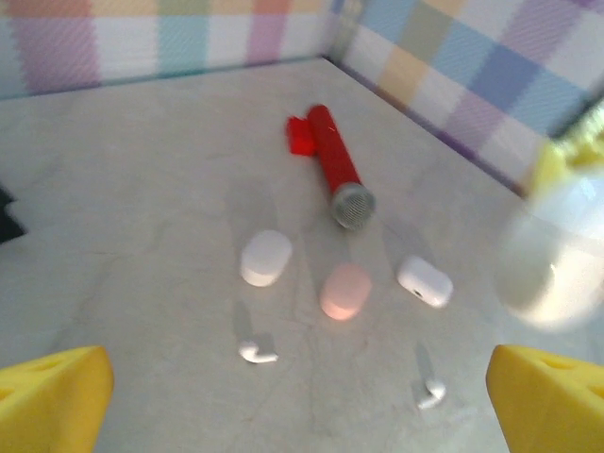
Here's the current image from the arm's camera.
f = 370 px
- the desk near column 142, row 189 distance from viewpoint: 15.5 inches
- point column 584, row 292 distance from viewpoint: 3.8 inches
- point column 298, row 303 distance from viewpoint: 13.9 inches
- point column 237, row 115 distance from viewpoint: 21.4 inches
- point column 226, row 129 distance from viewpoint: 20.1 inches
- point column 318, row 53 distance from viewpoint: 32.0 inches
